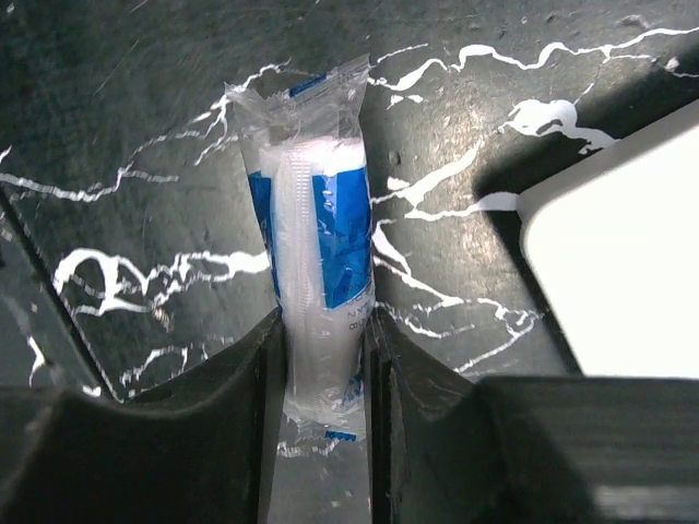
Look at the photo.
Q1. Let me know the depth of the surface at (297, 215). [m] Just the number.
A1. 0.110

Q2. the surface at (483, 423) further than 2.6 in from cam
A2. no

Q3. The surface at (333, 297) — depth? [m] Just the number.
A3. 0.119

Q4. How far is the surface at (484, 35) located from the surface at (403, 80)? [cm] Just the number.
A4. 2.6

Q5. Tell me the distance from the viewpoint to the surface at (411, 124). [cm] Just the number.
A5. 13.6

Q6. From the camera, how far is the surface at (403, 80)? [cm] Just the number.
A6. 13.1

